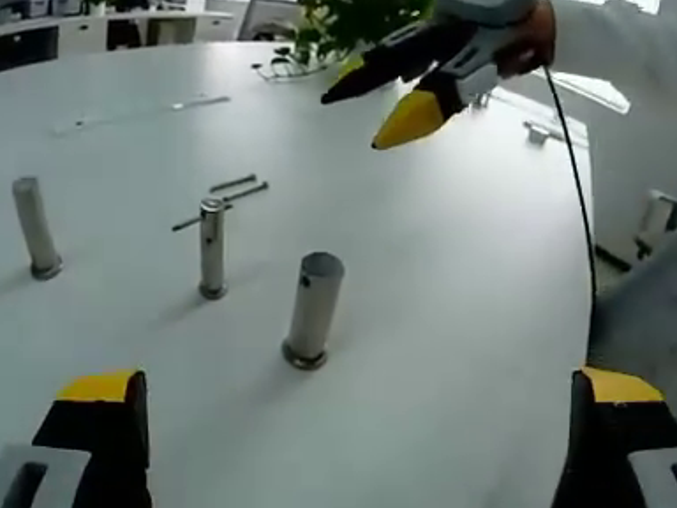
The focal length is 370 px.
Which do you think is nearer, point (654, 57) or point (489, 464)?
point (489, 464)

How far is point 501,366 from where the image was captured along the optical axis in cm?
22.1

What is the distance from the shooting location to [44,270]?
0.192 metres

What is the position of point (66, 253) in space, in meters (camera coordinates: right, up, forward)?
(-0.196, -0.005, 0.216)

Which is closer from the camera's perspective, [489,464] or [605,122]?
[489,464]

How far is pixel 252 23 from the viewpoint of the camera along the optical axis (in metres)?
1.792

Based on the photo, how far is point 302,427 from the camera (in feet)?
0.553

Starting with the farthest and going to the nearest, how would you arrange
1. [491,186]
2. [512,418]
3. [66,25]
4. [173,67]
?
1. [66,25]
2. [173,67]
3. [491,186]
4. [512,418]

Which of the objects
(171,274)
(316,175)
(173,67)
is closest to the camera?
(171,274)

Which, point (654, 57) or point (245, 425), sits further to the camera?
point (654, 57)

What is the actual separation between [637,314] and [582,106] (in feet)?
7.276

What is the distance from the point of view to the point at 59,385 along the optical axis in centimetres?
14.4

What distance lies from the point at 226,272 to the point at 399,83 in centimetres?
92.1

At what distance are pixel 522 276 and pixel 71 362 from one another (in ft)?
1.137

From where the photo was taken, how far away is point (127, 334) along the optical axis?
0.606ft

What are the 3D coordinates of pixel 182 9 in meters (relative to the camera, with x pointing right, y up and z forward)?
(-1.605, 2.382, 2.903)

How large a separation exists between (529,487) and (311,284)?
0.521 feet

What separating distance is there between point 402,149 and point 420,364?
368 millimetres

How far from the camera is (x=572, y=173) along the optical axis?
64.9cm

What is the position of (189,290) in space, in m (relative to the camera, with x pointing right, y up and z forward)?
(-0.094, -0.024, 0.224)

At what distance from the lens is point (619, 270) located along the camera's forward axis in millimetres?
1899

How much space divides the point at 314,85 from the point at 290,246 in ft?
1.890

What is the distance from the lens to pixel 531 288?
11.64 inches
